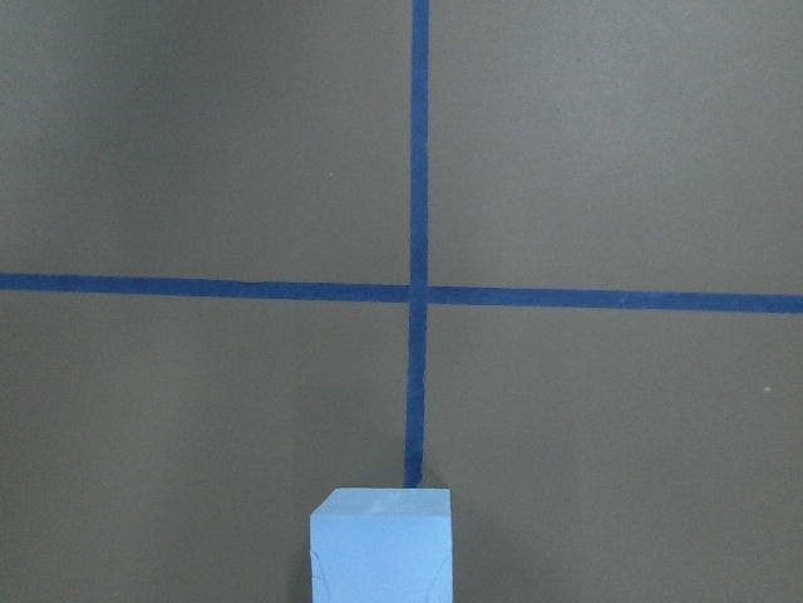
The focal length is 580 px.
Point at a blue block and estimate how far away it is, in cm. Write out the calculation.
Position in the image: (380, 540)
Endpoints: (311, 545), (451, 545)
Size in pixels = 451 − 311 = 140 px
Physical size ≈ 5.7 cm
Distance from the camera = focal length × physical size / size in pixels = 580 × 5.7 / 140 = 23.6 cm
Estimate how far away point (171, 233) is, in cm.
32.8
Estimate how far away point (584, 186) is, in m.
0.314
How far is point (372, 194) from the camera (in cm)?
32.2
